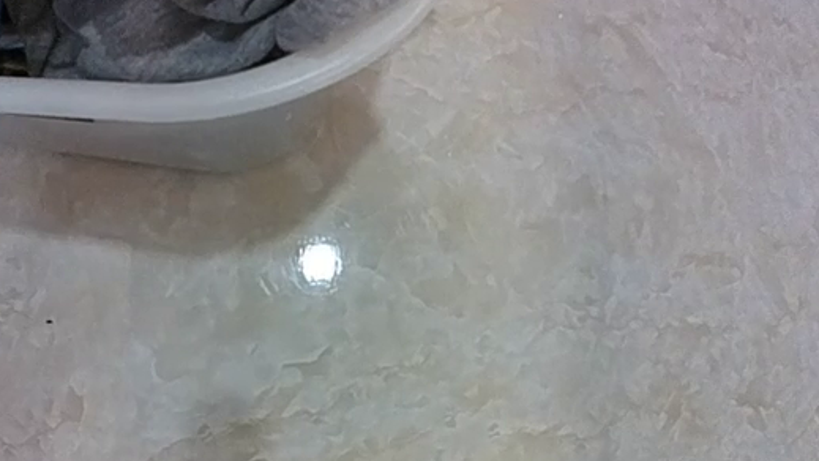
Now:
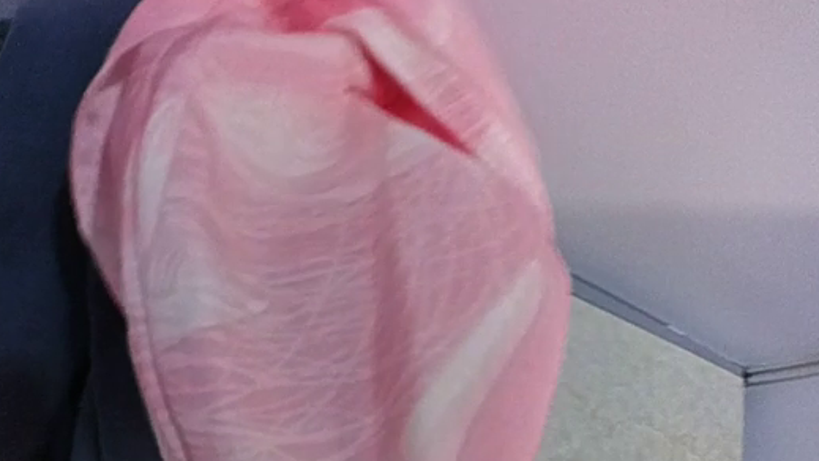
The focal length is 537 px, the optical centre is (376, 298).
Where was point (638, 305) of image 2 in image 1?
out of view
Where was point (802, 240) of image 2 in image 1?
out of view
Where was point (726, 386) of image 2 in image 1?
out of view
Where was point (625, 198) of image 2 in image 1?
out of view
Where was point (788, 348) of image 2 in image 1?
out of view
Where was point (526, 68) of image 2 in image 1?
out of view
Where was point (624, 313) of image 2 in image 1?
out of view
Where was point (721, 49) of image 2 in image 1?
out of view
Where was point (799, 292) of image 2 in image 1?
out of view
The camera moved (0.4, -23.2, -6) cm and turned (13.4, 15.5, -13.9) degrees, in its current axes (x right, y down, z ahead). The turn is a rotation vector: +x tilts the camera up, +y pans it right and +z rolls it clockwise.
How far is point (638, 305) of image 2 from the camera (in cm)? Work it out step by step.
Match in image 1: out of view, so can't triangulate
Depth by eye: about 63.7 cm
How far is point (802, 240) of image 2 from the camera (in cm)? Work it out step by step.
Match in image 1: out of view, so can't triangulate
Depth by eye: about 41.2 cm
